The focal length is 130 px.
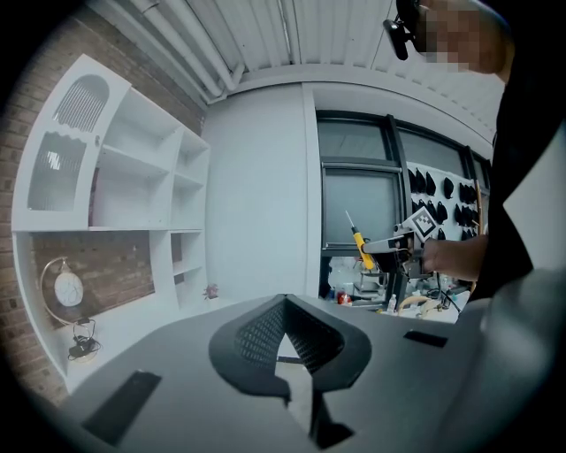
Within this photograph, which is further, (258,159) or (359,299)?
(359,299)

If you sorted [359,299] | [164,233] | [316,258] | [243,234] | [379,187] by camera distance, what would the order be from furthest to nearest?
1. [359,299]
2. [379,187]
3. [243,234]
4. [316,258]
5. [164,233]

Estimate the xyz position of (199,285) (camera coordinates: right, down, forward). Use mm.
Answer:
(-646, 460, 882)

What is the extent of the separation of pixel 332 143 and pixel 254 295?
1706 mm

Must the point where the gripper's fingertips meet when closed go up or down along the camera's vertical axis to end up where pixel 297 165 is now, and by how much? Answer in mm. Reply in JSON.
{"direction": "up", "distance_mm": 530}

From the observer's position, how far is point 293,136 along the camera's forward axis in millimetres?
988

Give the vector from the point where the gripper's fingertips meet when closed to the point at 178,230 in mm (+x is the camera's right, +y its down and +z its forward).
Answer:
(-636, -27, 567)

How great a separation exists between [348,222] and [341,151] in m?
0.786

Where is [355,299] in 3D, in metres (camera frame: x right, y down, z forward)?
(0.860, 0.879, 1.359)

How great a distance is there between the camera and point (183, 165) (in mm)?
913

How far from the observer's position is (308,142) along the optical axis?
38.03 inches

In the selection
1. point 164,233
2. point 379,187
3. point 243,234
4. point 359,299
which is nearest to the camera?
point 164,233

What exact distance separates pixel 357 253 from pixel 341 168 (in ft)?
2.799

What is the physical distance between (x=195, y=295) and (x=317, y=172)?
133.6 cm

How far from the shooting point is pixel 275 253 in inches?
38.70

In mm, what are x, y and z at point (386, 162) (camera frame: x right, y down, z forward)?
(1092, -672, 1112)

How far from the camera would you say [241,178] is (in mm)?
1038

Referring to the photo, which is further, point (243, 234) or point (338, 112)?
point (338, 112)

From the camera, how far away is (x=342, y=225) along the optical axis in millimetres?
1236

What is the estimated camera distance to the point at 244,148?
104.7 centimetres

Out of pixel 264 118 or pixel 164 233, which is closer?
pixel 164 233

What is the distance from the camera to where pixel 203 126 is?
3.768 feet

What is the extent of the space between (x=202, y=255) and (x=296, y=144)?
113.6 centimetres

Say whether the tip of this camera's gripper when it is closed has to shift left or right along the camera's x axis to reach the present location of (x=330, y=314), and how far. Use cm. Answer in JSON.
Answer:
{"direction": "right", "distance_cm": 2.1}

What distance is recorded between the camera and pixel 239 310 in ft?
0.252

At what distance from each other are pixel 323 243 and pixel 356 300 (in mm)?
858

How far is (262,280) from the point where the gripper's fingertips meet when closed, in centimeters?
97.2
